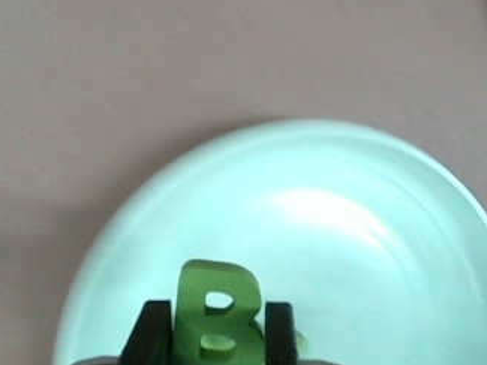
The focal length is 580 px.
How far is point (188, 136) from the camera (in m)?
0.248
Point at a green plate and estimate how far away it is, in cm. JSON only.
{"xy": [354, 228], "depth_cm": 25.8}
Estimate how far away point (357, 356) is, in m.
0.261
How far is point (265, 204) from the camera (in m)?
0.244
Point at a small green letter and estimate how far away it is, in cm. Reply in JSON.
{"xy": [216, 337], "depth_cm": 14.5}
